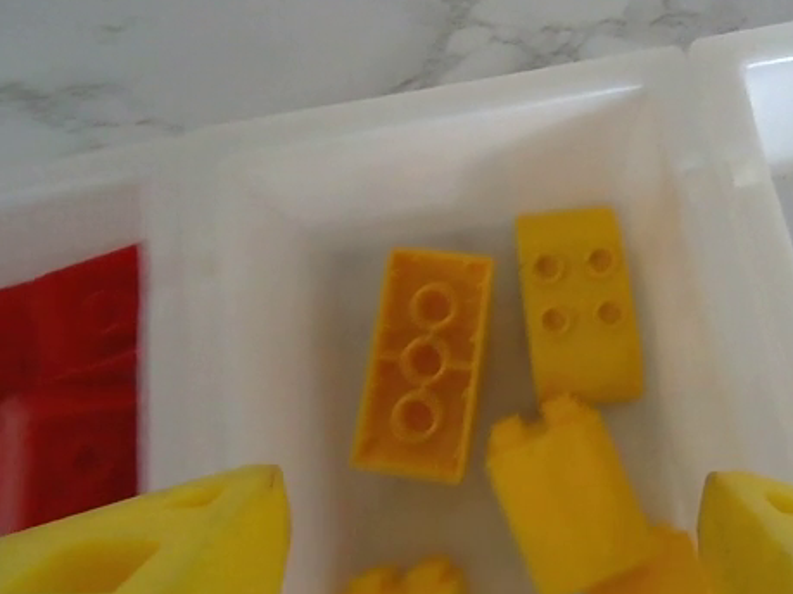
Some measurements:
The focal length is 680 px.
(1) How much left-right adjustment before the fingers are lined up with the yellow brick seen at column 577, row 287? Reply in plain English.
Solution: 2.4 centimeters right, roughly.
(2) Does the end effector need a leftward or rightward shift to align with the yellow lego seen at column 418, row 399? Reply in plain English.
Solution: Left.
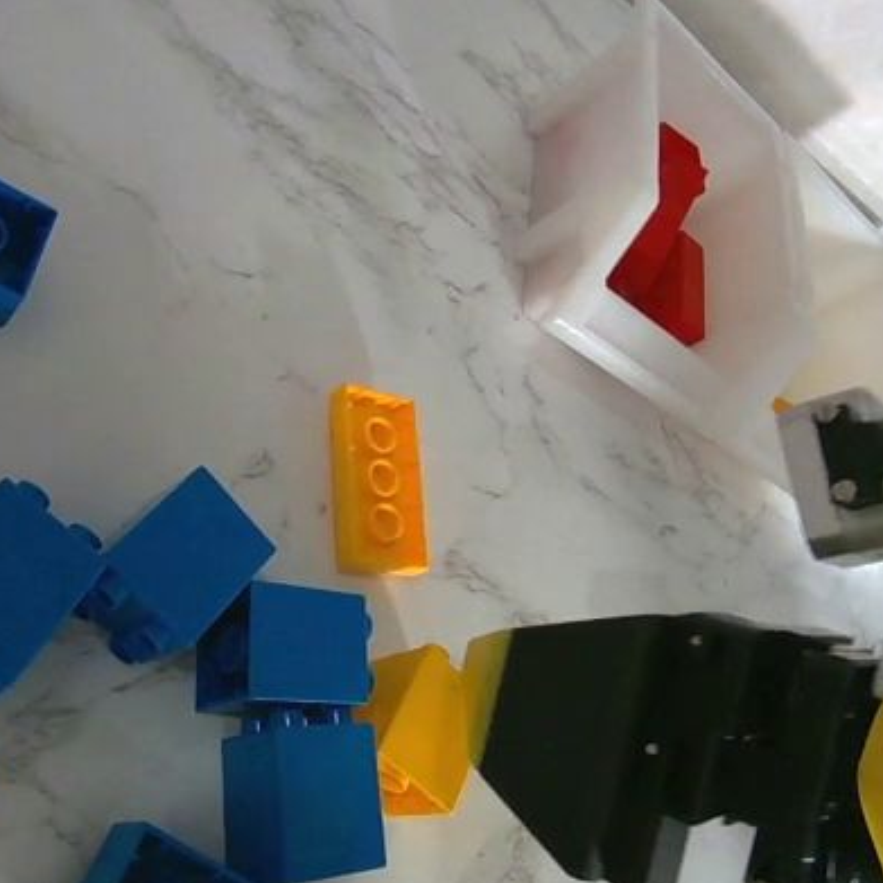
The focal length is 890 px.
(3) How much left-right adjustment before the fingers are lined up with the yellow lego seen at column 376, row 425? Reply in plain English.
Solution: 1.7 centimeters left, roughly.
